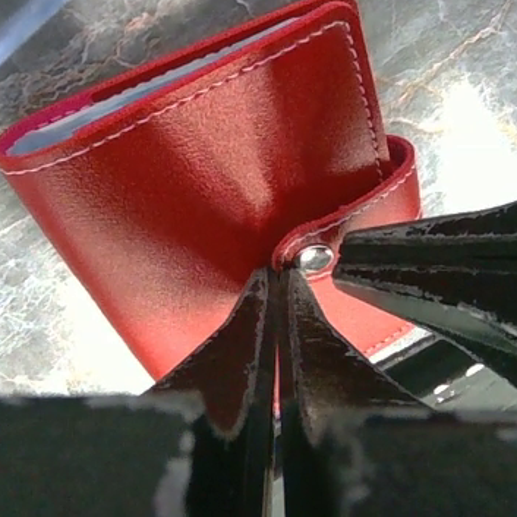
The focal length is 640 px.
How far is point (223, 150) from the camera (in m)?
0.128
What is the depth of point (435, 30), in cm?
15.0
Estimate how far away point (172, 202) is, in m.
0.129
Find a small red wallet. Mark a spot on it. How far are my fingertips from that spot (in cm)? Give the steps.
Where the fingertips would meet: at (278, 284), depth ≈ 14.9 cm
Small red wallet: at (201, 170), depth ≈ 12.8 cm
Ahead = object depth - fingertip depth = 12.8 - 14.9 = -2.1 cm
Right of the fingertips ≈ -1.5 cm
Down from the fingertips ≈ -2.6 cm
Straight-line distance = √(ahead² + right² + down²) = √((-2.1)² + (-1.5)² + (-2.6)²) = 3.7 cm
